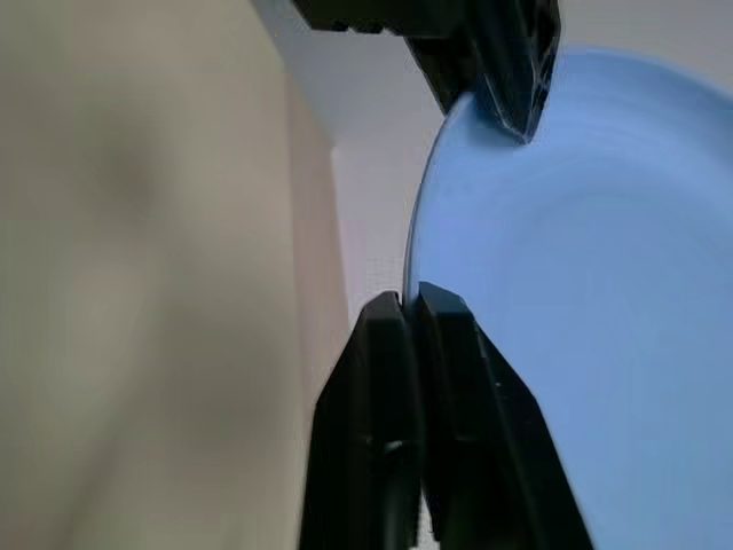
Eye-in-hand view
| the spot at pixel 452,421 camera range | 6 centimeters |
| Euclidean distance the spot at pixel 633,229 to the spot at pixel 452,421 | 12 centimeters |
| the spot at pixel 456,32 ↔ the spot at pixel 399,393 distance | 9 centimeters |
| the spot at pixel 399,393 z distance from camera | 6 centimeters |
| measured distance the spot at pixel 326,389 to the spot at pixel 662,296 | 12 centimeters |
